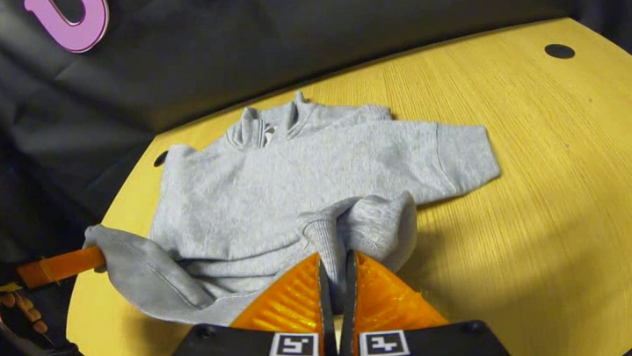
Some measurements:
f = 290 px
The photo places the point at (238,340) at a depth of 7 centimeters.
In the comparison between the collar @ (275,125) and the point at (392,160), the closer to the camera is the point at (392,160).
From the camera, the point at (199,131) is more distant than the point at (509,127) by 33 centimeters.
The point at (533,261) sits 18 centimeters from the camera.
The point at (199,131) and the collar @ (275,125) sit about 23 centimeters from each other.
